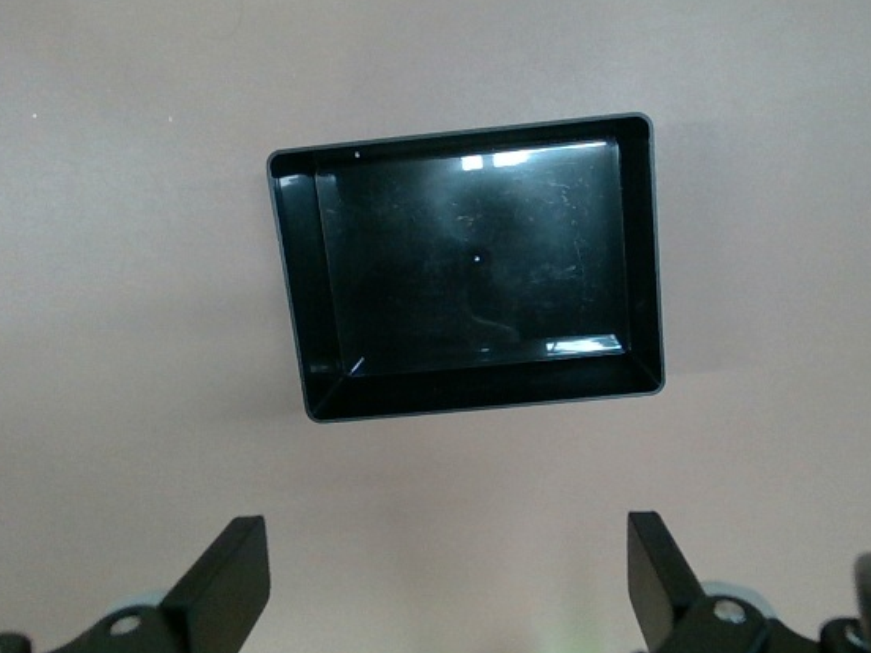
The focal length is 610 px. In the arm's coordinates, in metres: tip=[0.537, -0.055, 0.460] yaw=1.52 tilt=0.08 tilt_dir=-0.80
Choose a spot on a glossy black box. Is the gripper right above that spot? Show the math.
Glossy black box: at (472, 270)
Where the gripper would land: (498, 282)
Error right in the image: about -0.025 m
Error up in the image: about 0.012 m
Image right, in the arm's axes = (cos(yaw), sin(yaw)) = (cos(1.52), sin(1.52)) = (0.051, 0.999)
Image up, in the arm's axes = (-sin(yaw), cos(yaw)) = (-0.999, 0.051)
Move = error right * image right + error up * image up = -0.025 * (0.051, 0.999) + 0.012 * (-0.999, 0.051) = (-0.013, -0.024) m
Target = tip + move = (0.537, -0.055) + (-0.013, -0.024) = (0.524, -0.079) m
Distance to move = sqrt((-0.013)^2 + (-0.024)^2) = 0.027 m
Lined up (within 0.02 m)? 0.027 >= 0.02, so no
